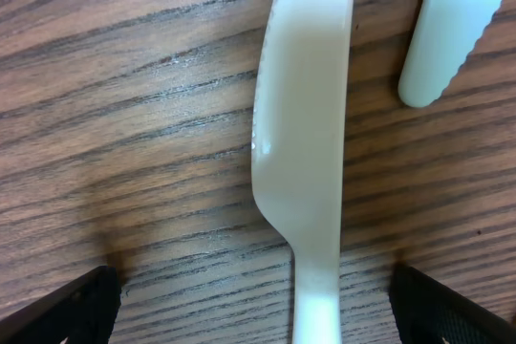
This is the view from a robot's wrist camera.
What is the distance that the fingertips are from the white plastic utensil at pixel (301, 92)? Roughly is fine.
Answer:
6 centimetres
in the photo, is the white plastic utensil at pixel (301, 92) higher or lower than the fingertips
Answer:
higher
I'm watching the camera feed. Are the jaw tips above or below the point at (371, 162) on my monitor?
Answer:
below
